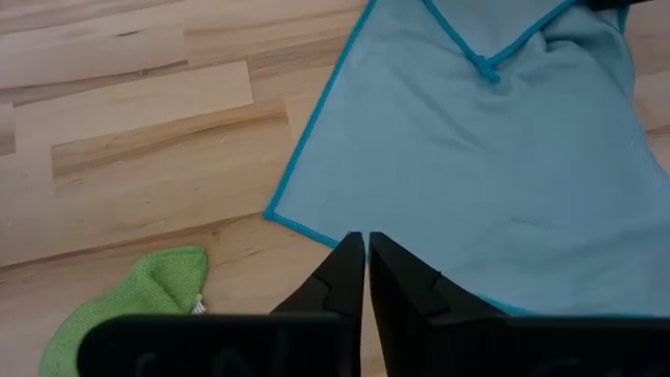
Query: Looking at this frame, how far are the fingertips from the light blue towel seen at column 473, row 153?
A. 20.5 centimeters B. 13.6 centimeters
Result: A
